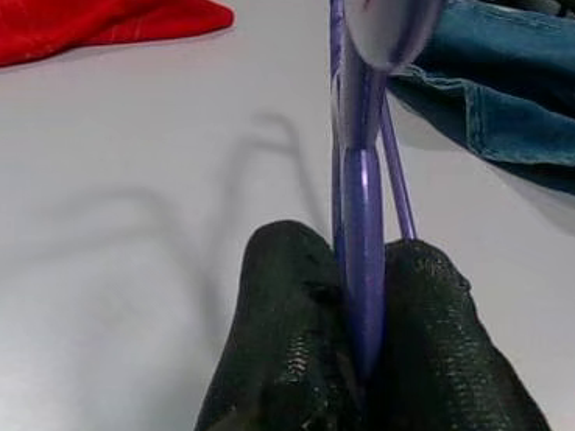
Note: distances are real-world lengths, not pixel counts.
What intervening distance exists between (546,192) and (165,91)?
20.8cm

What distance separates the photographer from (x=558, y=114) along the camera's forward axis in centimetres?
37.4

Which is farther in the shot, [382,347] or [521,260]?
[521,260]

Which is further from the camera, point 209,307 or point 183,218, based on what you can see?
point 183,218

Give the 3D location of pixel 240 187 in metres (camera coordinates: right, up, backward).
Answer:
(-0.020, 0.012, -0.274)

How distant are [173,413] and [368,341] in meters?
0.11

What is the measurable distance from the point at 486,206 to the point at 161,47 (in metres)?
0.22

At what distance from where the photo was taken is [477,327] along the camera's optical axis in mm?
69

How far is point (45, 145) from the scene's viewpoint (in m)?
0.27

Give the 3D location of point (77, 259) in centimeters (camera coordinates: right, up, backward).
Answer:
(-7.0, -1.5, -21.4)

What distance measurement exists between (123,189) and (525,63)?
0.27 metres

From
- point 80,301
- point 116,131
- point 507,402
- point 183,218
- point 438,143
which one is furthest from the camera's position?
point 438,143

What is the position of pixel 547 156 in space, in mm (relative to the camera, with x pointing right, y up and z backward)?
(135, 30, -326)

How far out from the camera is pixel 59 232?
0.735 ft

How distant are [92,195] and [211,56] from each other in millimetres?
183

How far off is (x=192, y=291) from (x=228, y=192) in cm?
6.8

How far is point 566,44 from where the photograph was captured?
15.83 inches

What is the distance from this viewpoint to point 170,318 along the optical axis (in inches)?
7.82

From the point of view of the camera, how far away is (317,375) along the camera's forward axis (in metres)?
0.06

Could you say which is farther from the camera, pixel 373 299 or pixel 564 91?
pixel 564 91

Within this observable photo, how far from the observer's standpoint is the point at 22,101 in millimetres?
301

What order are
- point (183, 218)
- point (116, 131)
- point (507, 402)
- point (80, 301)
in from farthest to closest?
point (116, 131), point (183, 218), point (80, 301), point (507, 402)

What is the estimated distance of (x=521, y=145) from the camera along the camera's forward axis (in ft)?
1.16
